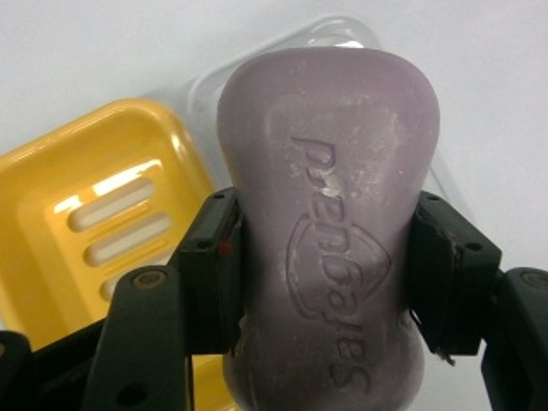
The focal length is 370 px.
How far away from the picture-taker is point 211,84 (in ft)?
0.599

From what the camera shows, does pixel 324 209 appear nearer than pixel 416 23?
Yes

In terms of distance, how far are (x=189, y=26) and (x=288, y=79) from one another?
0.449 feet

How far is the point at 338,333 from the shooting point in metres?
0.070

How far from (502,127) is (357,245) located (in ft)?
0.500

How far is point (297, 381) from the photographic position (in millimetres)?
71

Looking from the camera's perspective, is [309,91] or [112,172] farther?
[112,172]

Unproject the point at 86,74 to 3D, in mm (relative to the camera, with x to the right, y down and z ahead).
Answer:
(-92, -64, 185)

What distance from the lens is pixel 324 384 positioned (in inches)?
2.75

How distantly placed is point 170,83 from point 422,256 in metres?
0.152

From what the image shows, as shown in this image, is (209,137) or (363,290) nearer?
(363,290)

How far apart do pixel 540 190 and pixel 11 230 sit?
24.1 centimetres

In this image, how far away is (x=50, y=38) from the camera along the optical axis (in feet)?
0.613

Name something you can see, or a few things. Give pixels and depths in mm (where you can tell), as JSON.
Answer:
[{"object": "yellow soap dish", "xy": [53, 232], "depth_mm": 170}, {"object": "clear plastic lid", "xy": [336, 40]}]

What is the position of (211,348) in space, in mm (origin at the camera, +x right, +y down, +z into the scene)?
(-12, 28, 73)

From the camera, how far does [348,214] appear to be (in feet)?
0.230

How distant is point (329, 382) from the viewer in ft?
0.228

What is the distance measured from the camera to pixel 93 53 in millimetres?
186
